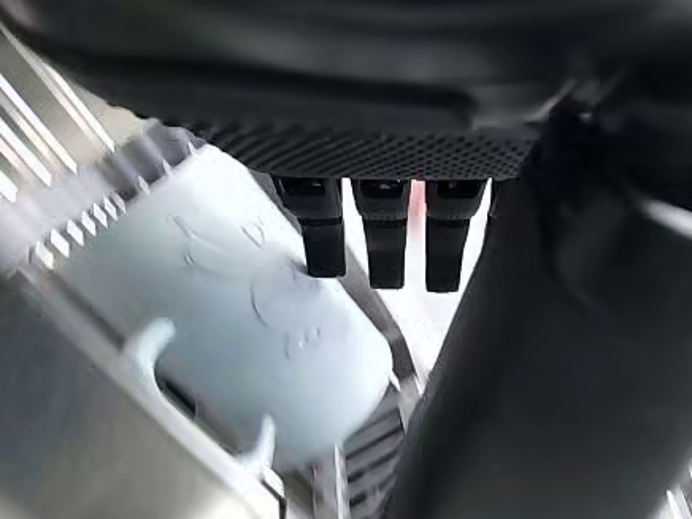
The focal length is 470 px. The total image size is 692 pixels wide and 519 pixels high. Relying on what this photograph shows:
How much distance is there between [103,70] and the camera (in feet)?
0.185

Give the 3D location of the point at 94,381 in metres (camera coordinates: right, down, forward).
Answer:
(-0.059, 0.029, 0.119)

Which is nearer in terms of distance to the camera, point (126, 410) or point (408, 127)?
point (408, 127)

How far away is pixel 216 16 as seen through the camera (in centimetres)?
4.8

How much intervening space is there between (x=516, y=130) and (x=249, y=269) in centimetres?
13.1

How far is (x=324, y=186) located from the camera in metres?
0.128

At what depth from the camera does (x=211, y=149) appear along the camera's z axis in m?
0.189

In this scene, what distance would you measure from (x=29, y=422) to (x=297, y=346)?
3.76 inches

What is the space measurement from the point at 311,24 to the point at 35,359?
97 mm

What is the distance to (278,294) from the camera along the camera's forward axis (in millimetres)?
178

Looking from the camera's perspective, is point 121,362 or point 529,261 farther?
point 121,362

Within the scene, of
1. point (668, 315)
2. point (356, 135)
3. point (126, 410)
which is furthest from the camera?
point (126, 410)

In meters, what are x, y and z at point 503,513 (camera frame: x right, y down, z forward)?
(0.020, 0.032, 0.055)

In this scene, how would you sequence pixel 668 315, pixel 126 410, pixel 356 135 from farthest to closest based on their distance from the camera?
pixel 126 410 → pixel 356 135 → pixel 668 315

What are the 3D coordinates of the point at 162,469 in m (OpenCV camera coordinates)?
(-0.042, 0.049, 0.112)

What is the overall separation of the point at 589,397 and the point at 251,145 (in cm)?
5.9

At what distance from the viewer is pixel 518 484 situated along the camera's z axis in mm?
52

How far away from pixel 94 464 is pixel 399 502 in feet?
0.201

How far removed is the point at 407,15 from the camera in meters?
0.044

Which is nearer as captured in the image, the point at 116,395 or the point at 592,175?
the point at 592,175

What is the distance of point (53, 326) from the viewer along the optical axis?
127 millimetres

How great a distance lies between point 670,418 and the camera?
0.043m
